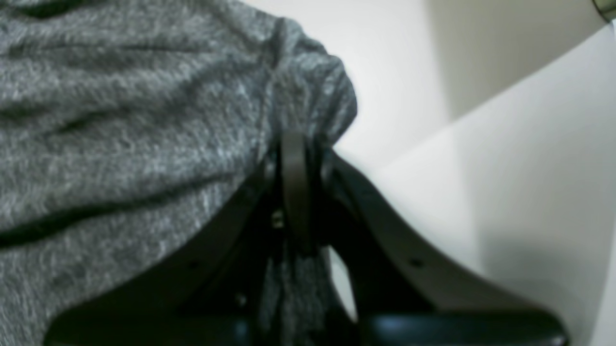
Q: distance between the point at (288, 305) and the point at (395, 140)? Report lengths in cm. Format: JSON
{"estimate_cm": 8.7}
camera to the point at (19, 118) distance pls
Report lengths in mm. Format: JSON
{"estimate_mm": 96}
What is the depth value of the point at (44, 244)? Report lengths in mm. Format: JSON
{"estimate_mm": 95}
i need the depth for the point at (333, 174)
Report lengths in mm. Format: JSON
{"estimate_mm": 90}
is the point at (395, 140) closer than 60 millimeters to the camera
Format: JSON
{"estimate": false}
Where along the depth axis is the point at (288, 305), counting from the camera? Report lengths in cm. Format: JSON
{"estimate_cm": 9.9}
